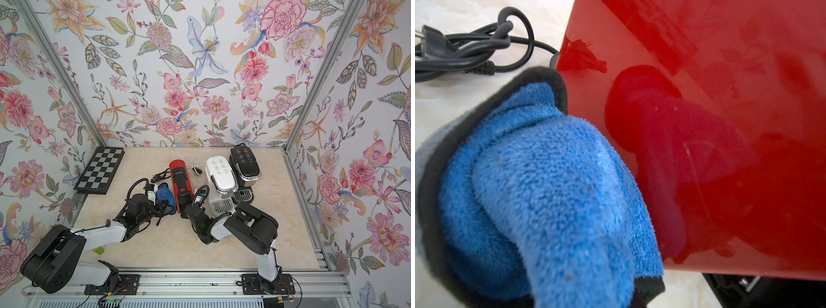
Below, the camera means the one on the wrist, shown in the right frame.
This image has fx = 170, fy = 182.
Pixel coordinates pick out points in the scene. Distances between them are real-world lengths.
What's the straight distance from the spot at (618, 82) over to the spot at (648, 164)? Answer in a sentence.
The 3D distance between the spot at (618, 82) and the spot at (648, 164) comes to 5.3 cm.

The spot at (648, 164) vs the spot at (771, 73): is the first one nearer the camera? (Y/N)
N.

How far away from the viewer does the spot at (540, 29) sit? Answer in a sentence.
From the lens, the spot at (540, 29) is about 23.9 cm away.

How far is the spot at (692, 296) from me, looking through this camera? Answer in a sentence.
The scene depth at the spot at (692, 296) is 19.5 cm.

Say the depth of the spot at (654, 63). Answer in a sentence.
The camera sees the spot at (654, 63) at a depth of 9.4 cm.

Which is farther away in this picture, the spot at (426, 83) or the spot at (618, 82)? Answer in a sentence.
In this photo, of the spot at (426, 83) and the spot at (618, 82), the more distant one is the spot at (426, 83).

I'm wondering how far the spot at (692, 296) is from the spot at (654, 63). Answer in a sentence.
The distance from the spot at (654, 63) to the spot at (692, 296) is 22.0 cm.

